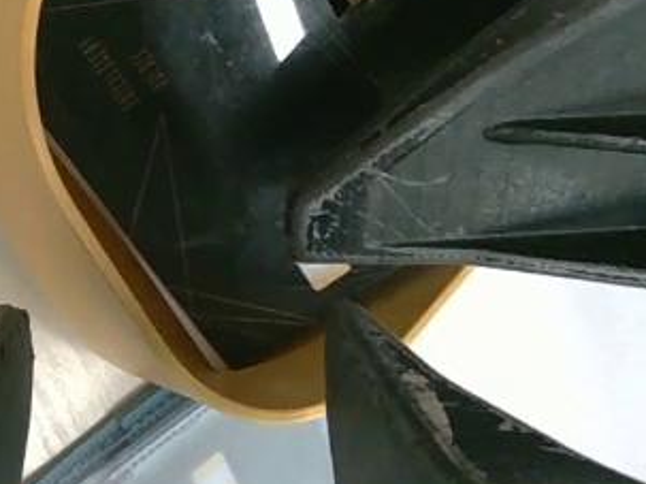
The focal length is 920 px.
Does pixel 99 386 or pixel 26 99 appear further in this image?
pixel 99 386

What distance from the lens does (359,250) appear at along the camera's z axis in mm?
152

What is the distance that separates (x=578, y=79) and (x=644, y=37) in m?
0.011

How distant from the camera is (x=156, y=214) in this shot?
6.49 inches

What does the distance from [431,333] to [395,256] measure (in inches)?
4.00

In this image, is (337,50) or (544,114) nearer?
(544,114)

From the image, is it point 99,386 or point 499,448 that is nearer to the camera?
point 499,448

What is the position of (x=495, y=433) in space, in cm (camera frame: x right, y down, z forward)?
(1.7, 1.9, 9.6)

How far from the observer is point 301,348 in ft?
0.576

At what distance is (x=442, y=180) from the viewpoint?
0.147m

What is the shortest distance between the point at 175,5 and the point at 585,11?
66 mm

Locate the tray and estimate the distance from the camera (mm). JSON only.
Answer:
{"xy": [7, 99], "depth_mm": 129}

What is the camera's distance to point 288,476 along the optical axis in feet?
0.671

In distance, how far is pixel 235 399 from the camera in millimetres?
155

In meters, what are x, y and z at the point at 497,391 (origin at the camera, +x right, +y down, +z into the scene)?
(0.048, 0.042, 0.272)

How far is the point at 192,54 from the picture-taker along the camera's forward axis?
0.521ft

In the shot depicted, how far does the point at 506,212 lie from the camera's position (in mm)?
153
